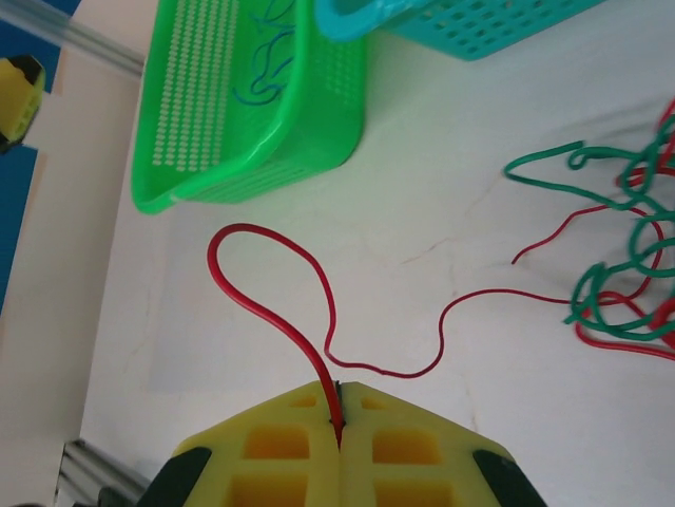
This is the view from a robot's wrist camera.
| distance point (447,260) to point (195,185) (inches) | 7.5 |
| closest between point (40,349) and point (447,260) | point (447,260) |
| Euclidean point (382,35)–point (129,430) (inches) | 21.7 |
| camera range to point (347,172) (inches) | 13.3 |
| d(point (347,172), point (40,349)) (inches) | 25.3 |
| d_depth(point (129,430), point (396,348)) (inches) | 10.5 |
